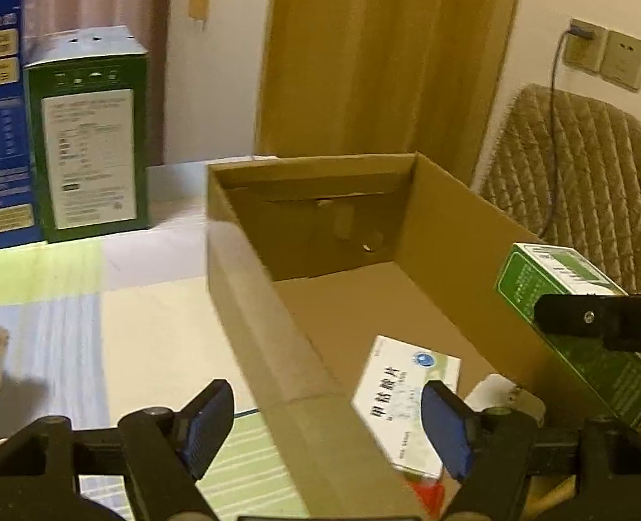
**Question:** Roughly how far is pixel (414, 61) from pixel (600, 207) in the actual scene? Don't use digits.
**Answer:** Four hundred millimetres

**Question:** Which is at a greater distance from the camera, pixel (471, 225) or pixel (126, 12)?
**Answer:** Pixel (126, 12)

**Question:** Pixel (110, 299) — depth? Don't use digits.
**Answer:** Four hundred fifteen millimetres

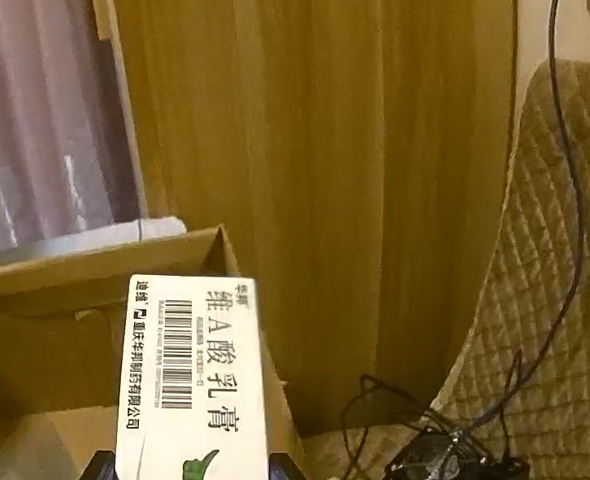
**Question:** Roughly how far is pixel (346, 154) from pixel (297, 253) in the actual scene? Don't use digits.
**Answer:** One hundred forty-five millimetres

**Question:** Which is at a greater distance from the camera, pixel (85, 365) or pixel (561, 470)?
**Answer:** Pixel (561, 470)

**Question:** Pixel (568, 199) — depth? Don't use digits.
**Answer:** Six hundred thirty-one millimetres

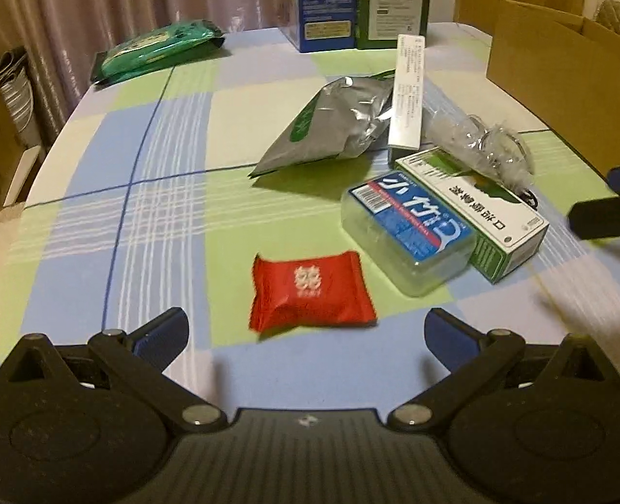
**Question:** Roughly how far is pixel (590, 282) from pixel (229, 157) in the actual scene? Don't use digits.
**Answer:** Three hundred twenty-four millimetres

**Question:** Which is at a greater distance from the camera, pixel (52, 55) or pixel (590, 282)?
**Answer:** Pixel (52, 55)

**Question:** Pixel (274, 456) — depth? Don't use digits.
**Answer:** Fifty-three millimetres

